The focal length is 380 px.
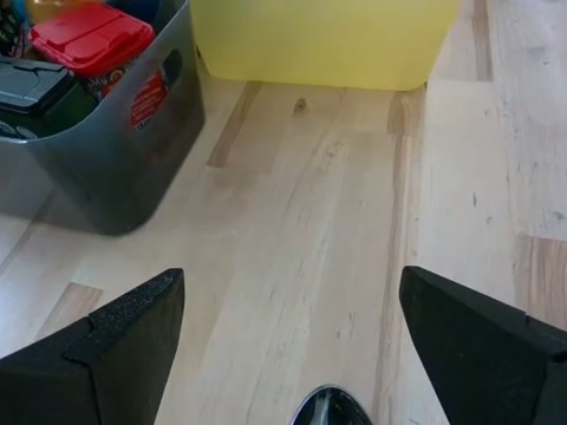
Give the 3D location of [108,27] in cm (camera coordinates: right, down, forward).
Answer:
(-9.0, -9.5, 19.0)

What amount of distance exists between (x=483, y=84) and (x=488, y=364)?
9.86 inches

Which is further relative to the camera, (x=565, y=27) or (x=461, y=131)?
(x=565, y=27)

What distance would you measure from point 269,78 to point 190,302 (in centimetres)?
18.0

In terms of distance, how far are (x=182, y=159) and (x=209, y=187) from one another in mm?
30

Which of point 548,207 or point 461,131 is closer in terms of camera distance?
point 548,207

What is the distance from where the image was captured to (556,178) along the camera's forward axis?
21.9cm

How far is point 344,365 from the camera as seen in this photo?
16.5 centimetres

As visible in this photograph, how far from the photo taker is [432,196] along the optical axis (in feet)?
0.711

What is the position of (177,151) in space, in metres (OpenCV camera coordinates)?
(-0.067, -0.038, 0.238)

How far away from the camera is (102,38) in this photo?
0.605 ft

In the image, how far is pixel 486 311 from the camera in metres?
0.078

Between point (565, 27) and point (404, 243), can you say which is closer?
point (404, 243)

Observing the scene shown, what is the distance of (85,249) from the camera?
211 mm

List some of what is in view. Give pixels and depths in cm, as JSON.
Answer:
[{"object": "spoon", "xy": [332, 409], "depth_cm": 13.4}]

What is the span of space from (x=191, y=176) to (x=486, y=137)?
183 millimetres

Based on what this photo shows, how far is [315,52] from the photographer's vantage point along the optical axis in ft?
0.852

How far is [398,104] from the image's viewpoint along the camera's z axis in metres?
0.266
